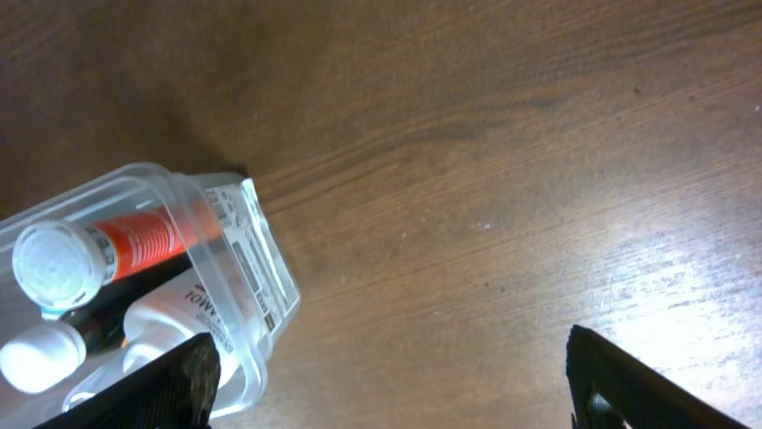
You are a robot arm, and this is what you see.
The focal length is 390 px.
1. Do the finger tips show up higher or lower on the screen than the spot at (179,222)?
lower
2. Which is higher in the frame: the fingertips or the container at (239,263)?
the container at (239,263)
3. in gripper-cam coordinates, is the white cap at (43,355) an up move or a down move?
down
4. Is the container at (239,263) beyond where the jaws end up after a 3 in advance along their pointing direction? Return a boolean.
true
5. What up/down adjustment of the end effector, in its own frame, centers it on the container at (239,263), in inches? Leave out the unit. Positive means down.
1.7
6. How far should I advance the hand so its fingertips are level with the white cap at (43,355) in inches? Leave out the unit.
2.7
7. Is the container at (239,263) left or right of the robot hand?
left
